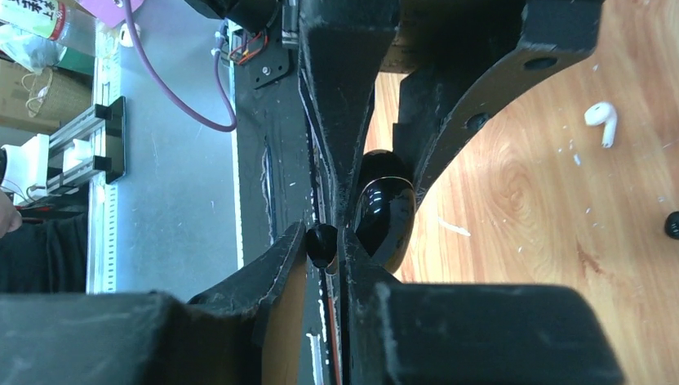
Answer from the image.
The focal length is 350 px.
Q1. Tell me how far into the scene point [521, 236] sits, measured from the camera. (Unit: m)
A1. Depth: 0.277 metres.

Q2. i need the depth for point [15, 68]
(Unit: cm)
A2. 259.1 centimetres.

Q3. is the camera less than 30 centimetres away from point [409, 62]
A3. yes

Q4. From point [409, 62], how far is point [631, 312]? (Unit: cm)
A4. About 23.5 centimetres apart.

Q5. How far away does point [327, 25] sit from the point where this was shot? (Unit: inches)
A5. About 2.9 inches from the camera.

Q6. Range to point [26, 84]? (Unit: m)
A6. Around 2.615 metres.

